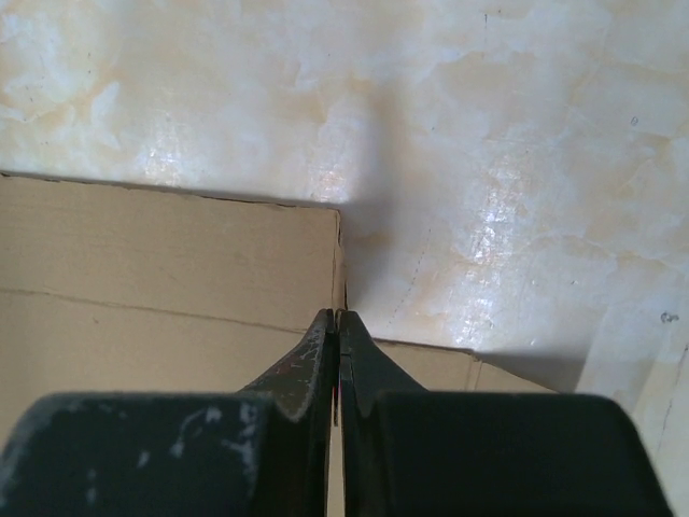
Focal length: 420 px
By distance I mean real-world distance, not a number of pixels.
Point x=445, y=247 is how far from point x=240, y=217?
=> 3.4 inches
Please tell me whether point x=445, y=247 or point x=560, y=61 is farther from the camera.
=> point x=445, y=247
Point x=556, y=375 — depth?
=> 7.4 inches
